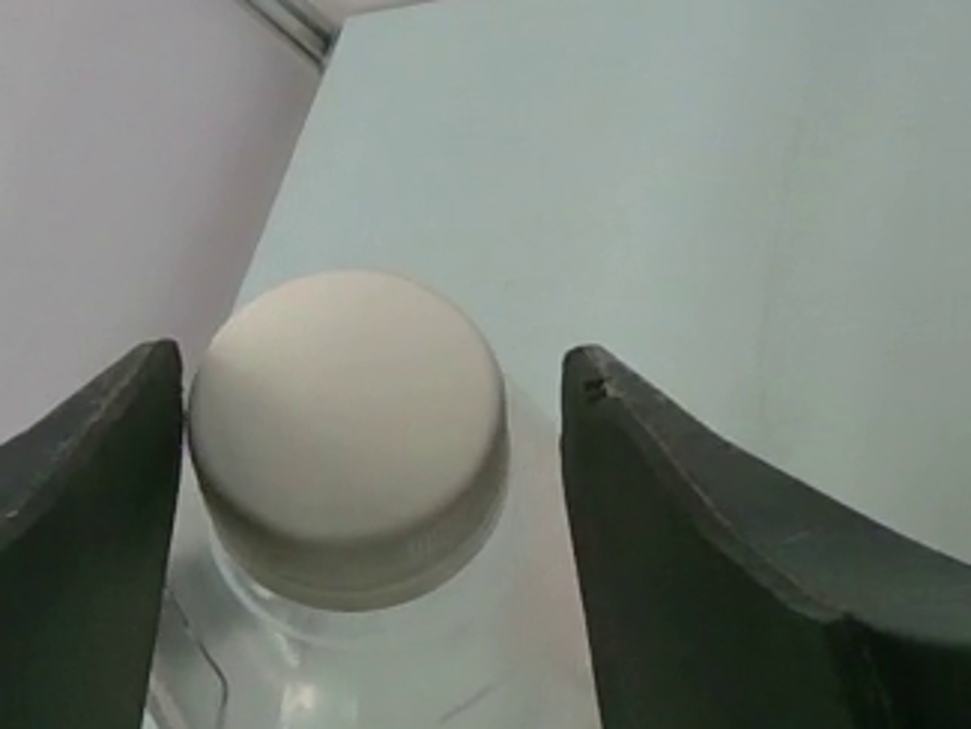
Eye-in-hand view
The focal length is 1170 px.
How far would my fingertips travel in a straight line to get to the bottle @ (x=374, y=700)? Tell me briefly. Distance from the claw tips to the bottle @ (x=374, y=700) is estimated at 6.5 centimeters.
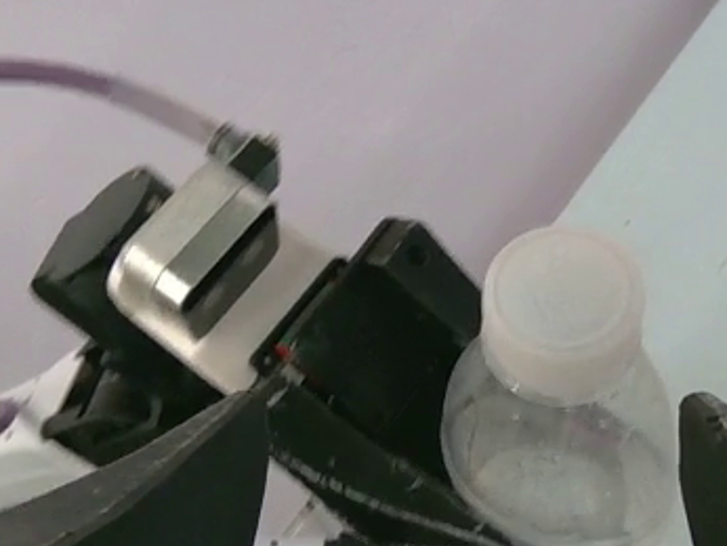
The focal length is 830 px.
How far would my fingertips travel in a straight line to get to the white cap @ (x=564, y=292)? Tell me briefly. Distance from the claw tips to the white cap @ (x=564, y=292) is estimated at 3.2 centimeters.
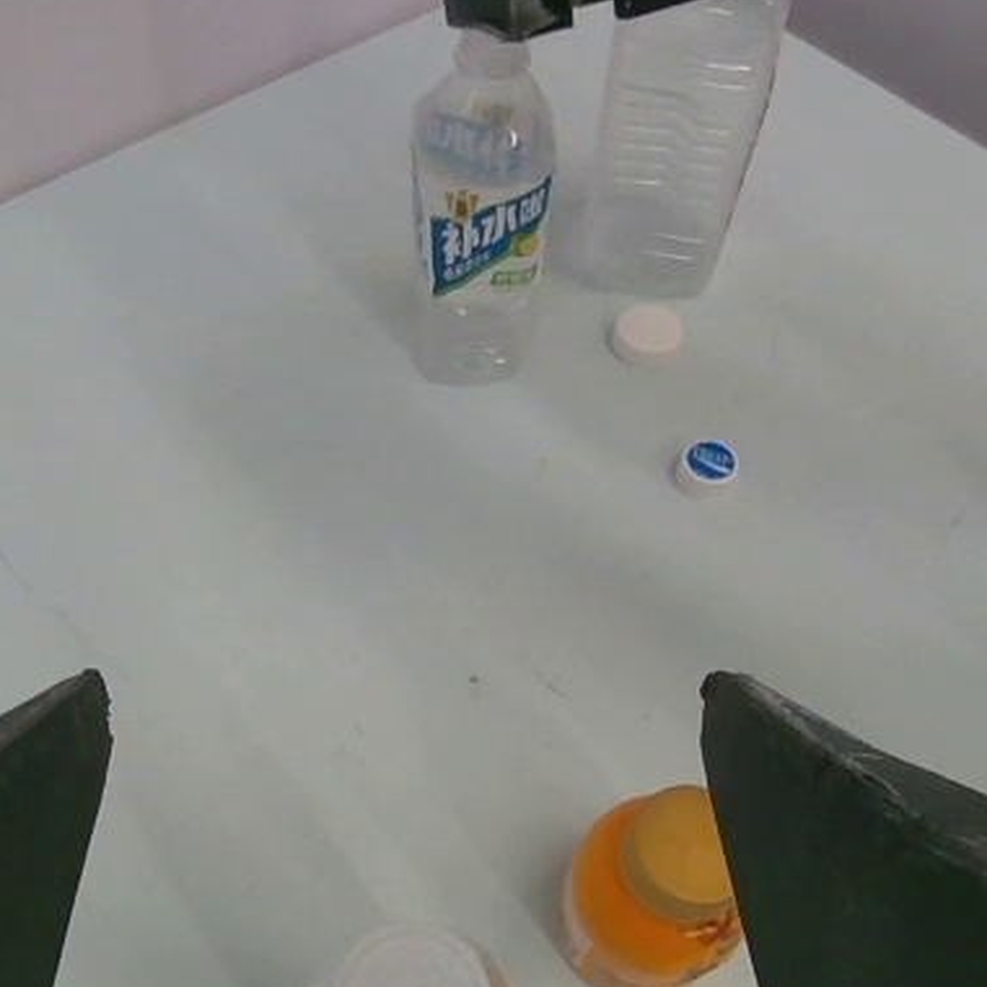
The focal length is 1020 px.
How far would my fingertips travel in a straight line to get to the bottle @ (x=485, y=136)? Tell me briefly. Distance from the claw tips to the bottle @ (x=485, y=136) is estimated at 36.8 centimeters.
